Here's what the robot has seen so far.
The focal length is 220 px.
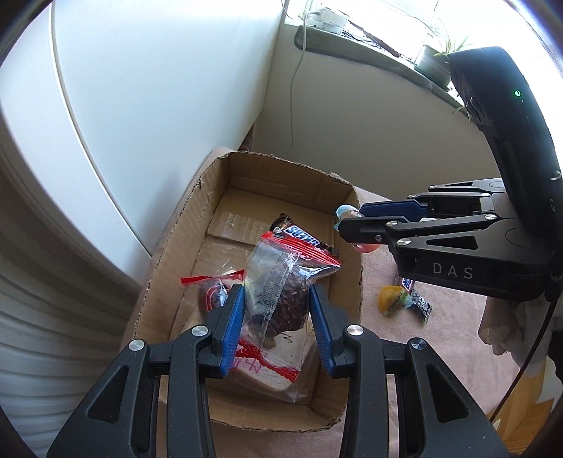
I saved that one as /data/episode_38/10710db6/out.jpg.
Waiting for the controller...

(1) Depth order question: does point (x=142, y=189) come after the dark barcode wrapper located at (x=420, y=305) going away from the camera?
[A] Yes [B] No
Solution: B
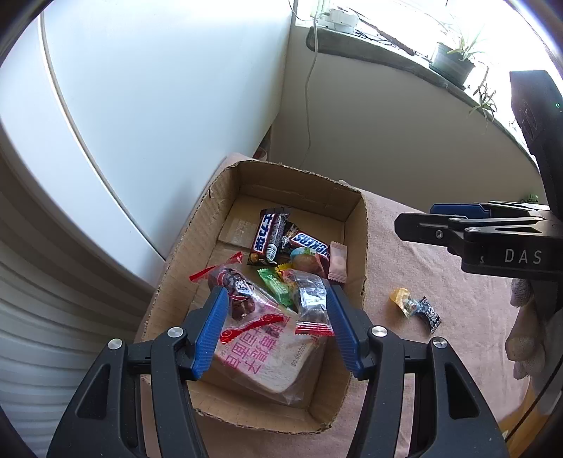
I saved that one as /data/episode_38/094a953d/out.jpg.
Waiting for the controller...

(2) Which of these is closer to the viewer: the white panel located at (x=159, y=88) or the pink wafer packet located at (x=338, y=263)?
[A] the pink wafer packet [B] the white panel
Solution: B
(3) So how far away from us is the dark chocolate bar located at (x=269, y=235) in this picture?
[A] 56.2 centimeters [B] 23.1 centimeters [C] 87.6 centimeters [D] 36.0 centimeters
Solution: B
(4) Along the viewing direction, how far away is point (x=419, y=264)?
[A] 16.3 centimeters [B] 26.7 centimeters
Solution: B
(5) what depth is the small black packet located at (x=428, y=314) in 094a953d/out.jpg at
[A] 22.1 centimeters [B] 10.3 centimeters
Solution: A
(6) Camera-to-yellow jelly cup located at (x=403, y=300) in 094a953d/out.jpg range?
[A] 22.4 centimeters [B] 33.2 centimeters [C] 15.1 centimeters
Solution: A
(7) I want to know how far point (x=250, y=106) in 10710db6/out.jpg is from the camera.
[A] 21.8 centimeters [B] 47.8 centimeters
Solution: B
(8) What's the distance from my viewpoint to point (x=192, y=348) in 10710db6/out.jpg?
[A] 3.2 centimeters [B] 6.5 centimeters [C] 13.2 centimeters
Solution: B
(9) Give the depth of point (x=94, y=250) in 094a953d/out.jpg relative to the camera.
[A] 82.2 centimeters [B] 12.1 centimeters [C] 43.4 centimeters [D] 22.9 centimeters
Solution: B
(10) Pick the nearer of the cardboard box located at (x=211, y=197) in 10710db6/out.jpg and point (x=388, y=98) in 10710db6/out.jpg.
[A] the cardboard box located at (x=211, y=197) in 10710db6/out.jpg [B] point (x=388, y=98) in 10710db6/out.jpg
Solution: A
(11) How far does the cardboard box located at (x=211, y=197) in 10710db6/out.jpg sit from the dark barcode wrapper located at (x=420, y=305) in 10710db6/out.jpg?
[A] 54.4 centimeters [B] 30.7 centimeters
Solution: B
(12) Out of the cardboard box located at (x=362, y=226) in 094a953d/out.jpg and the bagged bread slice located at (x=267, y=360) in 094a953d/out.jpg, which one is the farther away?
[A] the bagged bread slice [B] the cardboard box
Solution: B
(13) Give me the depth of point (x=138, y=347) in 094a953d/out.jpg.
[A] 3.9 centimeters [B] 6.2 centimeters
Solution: B
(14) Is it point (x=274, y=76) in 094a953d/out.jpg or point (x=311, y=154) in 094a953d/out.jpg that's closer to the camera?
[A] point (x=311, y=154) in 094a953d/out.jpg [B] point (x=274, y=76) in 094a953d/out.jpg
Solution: B
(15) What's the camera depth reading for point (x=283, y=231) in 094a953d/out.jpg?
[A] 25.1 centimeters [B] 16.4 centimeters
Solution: A
